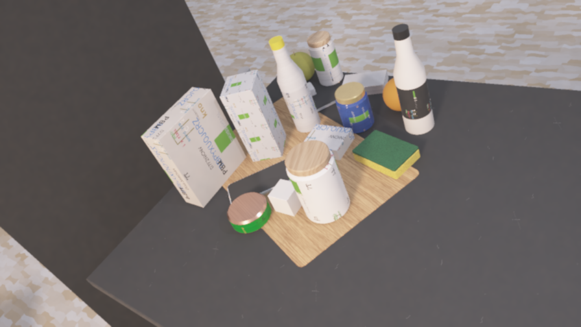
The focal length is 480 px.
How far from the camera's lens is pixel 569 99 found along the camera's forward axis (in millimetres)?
930

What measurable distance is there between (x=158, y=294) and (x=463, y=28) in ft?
7.454

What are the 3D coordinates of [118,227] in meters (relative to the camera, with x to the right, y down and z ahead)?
(-0.504, 0.187, 1.412)

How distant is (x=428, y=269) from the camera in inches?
30.06

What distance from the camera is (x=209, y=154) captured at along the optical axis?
1040 mm

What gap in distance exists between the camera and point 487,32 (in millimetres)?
2491

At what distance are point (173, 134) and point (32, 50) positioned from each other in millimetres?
471

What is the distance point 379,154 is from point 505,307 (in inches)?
14.65

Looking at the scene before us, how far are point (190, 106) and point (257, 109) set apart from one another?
0.453ft

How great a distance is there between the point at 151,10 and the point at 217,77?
1.045ft

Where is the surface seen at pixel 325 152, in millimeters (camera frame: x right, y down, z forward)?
(61, -18, 830)

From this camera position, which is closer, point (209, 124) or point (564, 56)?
point (209, 124)

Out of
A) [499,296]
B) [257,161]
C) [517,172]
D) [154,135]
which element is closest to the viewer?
[499,296]

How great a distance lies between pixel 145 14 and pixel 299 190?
805 mm

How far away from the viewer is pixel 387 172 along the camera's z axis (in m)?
0.932

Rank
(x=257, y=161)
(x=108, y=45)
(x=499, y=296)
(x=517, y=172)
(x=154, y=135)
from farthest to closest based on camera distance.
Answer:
(x=108, y=45) > (x=257, y=161) > (x=154, y=135) > (x=517, y=172) > (x=499, y=296)

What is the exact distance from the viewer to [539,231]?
2.456 feet

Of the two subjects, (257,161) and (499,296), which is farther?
(257,161)

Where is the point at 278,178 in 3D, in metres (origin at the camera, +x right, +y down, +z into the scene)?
(-0.026, 0.031, 1.029)

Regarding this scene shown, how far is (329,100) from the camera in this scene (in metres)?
1.195

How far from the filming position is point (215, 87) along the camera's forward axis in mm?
1607

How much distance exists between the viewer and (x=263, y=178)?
1046 millimetres
